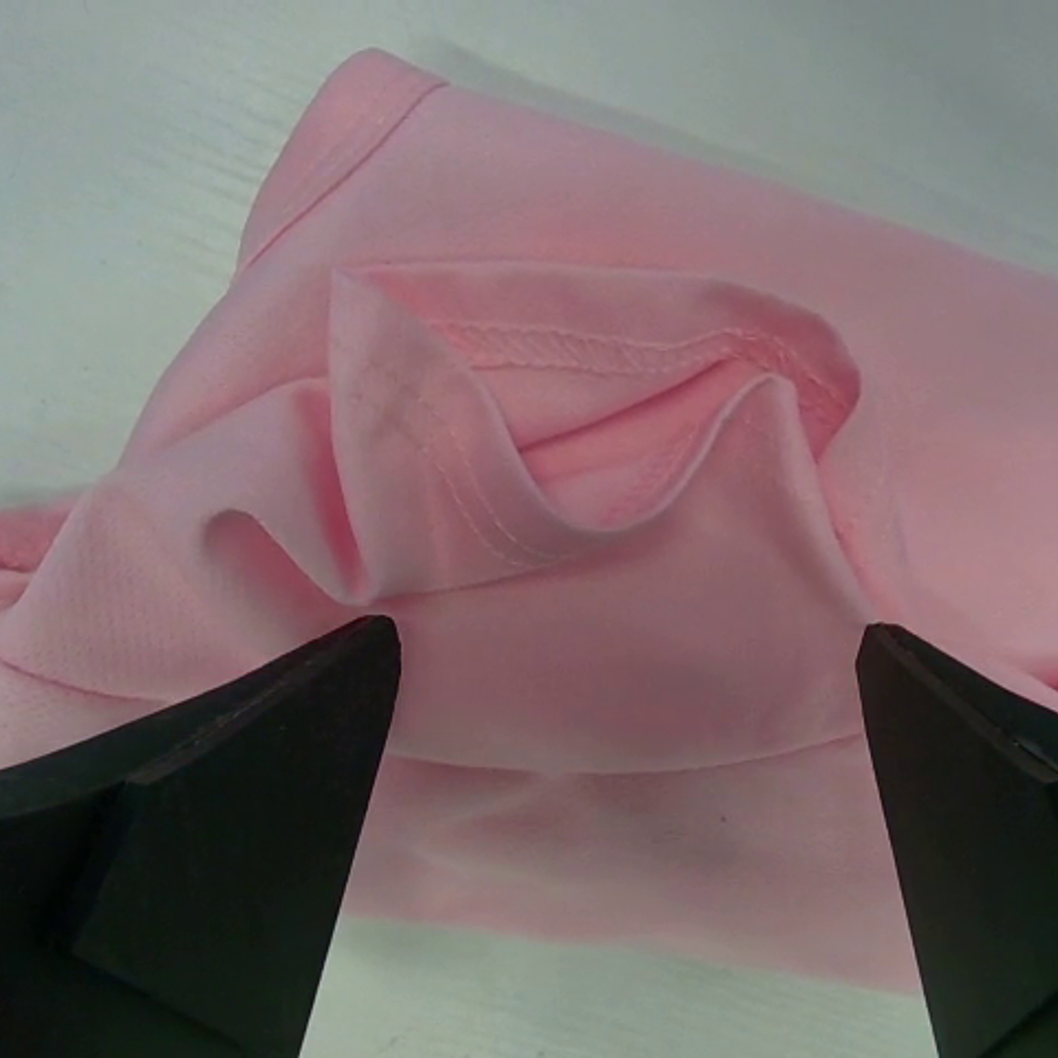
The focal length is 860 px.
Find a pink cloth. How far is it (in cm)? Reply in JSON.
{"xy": [627, 417], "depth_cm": 16.4}
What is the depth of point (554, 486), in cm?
16.1
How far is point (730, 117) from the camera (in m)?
0.18
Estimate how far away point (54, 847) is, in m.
0.07
